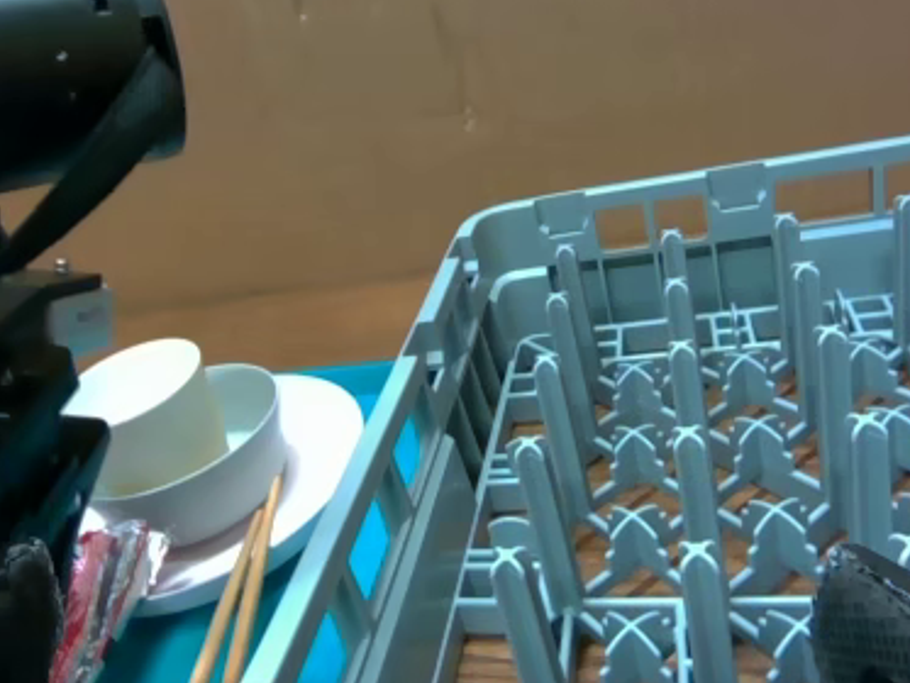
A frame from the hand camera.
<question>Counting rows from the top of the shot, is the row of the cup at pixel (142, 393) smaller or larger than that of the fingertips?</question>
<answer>smaller</answer>
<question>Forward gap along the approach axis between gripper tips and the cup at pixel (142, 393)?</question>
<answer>9.9 inches</answer>
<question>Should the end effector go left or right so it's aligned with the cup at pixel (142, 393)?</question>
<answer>left</answer>
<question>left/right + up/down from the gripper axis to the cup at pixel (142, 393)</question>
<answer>left 5.5 inches / down 5.1 inches</answer>
